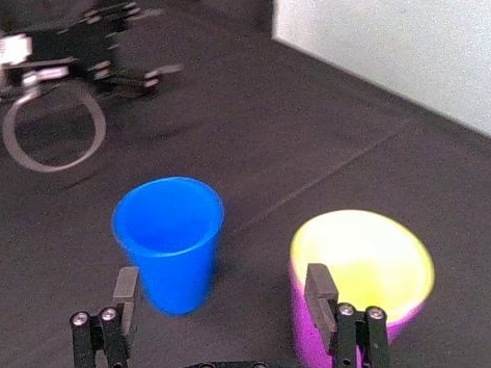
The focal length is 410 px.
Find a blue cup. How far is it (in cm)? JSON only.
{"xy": [166, 222], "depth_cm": 29.8}
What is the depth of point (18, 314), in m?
0.294
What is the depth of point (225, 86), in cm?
53.6
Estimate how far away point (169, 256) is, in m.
0.229
